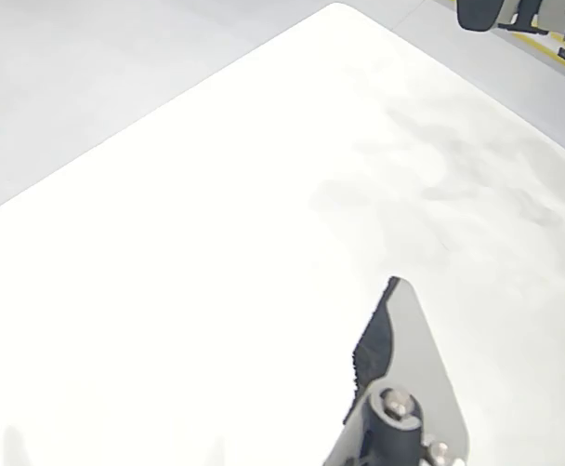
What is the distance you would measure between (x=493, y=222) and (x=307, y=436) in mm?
351

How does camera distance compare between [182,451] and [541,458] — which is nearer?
[182,451]

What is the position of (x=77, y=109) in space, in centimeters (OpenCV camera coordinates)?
(-60.0, -37.8, 125.1)

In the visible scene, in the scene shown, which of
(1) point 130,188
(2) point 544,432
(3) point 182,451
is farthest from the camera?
(2) point 544,432

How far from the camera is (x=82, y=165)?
1.144 ft

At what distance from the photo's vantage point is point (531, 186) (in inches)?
24.66

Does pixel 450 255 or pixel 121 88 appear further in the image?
pixel 121 88

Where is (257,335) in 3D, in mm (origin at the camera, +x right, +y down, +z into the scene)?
(-17, 75, 330)

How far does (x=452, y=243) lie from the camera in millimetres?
494

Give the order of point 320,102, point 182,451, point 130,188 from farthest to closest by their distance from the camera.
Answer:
point 320,102 > point 130,188 > point 182,451

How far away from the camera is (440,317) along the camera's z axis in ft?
1.392

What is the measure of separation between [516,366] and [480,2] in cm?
32.8

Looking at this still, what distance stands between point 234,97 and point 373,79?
0.220 m

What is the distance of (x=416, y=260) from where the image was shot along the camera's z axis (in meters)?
0.455

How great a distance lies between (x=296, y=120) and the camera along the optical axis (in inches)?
20.15

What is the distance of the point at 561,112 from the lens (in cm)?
244.3

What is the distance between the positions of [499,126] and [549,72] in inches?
94.65

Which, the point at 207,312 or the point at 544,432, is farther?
the point at 544,432

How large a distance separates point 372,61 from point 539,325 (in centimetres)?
38.5

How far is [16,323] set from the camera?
0.820 ft

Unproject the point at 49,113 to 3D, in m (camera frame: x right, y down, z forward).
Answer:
(-0.664, -0.359, 1.197)

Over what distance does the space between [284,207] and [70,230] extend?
0.640 feet

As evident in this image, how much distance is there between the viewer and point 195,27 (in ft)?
5.778
